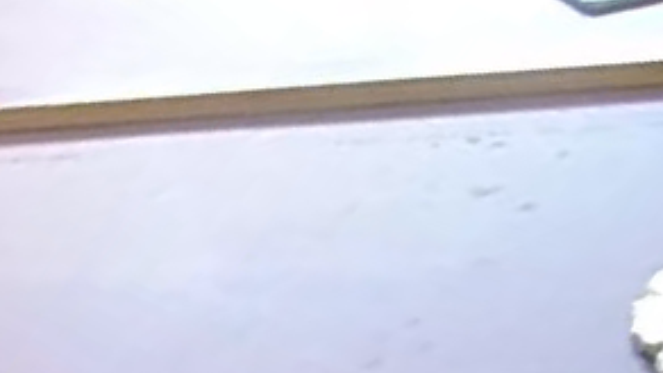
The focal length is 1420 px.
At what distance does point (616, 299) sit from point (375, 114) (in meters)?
0.302

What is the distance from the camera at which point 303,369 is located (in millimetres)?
742

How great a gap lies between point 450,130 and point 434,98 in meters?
0.047

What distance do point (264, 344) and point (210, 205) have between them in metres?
0.180

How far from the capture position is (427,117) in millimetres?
1001

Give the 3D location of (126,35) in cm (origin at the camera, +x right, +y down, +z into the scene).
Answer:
(-21.2, -15.5, 147.1)

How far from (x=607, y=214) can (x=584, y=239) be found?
31 mm

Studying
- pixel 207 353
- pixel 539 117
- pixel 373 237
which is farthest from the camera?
pixel 539 117

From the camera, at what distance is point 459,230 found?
0.860 m

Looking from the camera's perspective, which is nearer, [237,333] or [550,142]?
[237,333]

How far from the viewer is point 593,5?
45.86 inches

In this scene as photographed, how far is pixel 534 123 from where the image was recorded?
0.970 metres

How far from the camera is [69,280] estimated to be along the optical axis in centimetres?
86.6

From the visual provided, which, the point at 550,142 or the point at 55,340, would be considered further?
the point at 550,142

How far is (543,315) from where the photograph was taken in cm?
76.4

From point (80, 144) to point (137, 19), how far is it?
443 mm

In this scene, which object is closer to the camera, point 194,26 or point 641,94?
point 641,94

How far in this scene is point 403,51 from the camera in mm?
1347

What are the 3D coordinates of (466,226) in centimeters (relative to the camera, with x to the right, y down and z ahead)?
(8.2, 2.4, 86.2)

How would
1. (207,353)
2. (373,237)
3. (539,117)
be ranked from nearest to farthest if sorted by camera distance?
(207,353), (373,237), (539,117)

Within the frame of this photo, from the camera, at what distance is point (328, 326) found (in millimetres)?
777

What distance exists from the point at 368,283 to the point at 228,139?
224 mm

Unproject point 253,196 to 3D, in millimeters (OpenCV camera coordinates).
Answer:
(-51, 7, 922)
